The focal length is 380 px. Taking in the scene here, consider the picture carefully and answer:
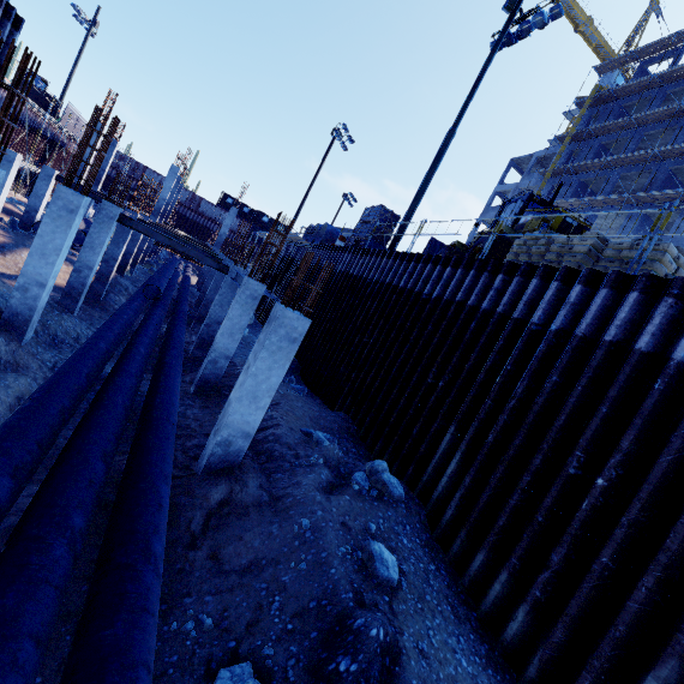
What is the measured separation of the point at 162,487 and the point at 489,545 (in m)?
5.40

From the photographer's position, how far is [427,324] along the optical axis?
10.8 meters

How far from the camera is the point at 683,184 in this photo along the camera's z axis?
111 feet

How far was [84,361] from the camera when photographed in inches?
297

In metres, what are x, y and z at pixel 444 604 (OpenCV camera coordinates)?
(1.63, 4.17, 6.11)

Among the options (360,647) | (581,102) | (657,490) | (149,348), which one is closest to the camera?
(360,647)

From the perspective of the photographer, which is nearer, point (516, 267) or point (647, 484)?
point (647, 484)

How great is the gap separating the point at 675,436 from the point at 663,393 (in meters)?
0.63

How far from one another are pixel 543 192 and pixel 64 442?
4859cm

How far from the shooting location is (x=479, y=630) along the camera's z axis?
604 cm

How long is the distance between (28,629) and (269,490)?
450 centimetres

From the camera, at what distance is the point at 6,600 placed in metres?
3.01

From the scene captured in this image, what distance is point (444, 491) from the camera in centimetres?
794

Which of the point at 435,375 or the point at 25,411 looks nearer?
the point at 25,411

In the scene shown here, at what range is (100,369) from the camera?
26.3ft

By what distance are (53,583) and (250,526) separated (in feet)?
10.6

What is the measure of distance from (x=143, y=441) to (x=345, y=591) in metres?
3.83

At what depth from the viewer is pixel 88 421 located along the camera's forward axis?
19.3ft

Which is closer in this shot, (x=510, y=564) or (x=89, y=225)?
(x=510, y=564)

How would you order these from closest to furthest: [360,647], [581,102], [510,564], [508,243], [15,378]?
[360,647], [510,564], [15,378], [508,243], [581,102]

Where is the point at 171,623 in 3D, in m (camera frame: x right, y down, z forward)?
(-2.23, 3.66, 4.93)

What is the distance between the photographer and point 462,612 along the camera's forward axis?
20.3 ft

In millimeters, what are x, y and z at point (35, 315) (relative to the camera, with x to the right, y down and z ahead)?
(-7945, -696, 9823)
